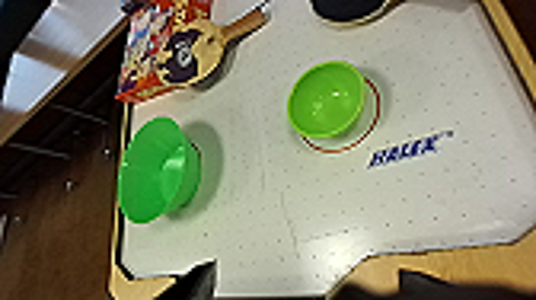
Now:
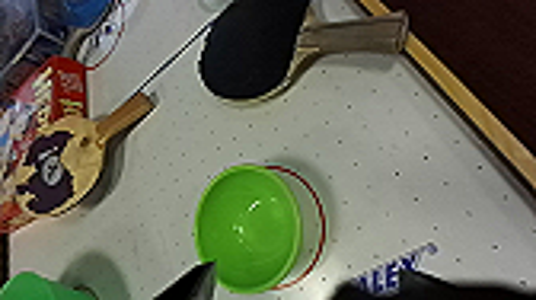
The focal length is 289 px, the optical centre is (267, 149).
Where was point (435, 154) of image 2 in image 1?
[474, 74]
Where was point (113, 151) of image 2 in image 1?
[228, 52]
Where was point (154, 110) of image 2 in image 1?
[266, 25]
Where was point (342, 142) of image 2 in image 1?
[409, 61]
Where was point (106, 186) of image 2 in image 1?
[216, 78]
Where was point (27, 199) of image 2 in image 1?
[163, 74]
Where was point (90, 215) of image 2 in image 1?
[201, 97]
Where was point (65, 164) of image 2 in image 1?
[194, 53]
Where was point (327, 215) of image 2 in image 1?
[382, 108]
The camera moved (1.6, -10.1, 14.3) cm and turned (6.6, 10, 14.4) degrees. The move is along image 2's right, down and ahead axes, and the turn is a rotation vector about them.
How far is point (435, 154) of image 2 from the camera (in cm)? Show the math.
Match in image 1: (474, 74)
Lens distortion: small
Corrected for the turn = (474, 74) rotated by (-6.6, -10, -14.4) degrees = (384, 77)
Disparity in y = 77 - 154 = -77 px
Pixels from centre = 77 - 149 = -72 px
Depth = (focal length * move down - pixels from centre * move ahead) / disparity = (289 * (-10.1) - (-72) * 14.3) / (-77) = (-2918.9 - (-1029.6)) / (-77) = -1889.3 / (-77) = 24.5 cm
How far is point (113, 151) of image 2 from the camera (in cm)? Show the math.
Match in image 1: (228, 52)
Lens distortion: small
Corrected for the turn = (228, 52) rotated by (-6.6, -10, -14.4) degrees = (158, 103)
Disparity in y = 103 - 151 = -48 px
Pixels from centre = 103 - 149 = -46 px
Depth = (focal length * move down - pixels from centre * move ahead) / disparity = (289 * (-10.1) - (-46) * 14.3) / (-48) = (-2918.9 - (-657.8)) / (-48) = -2261.1 / (-48) = 47.1 cm
